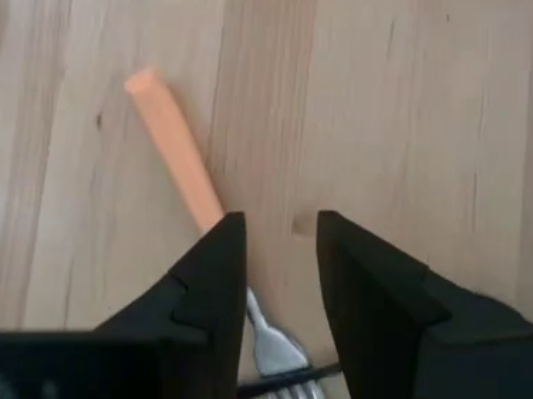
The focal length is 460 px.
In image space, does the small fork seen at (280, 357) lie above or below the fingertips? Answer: below
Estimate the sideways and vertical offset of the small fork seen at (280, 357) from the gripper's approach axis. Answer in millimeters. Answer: 5 to the right / 102 down
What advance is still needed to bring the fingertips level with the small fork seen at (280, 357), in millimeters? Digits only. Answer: 66
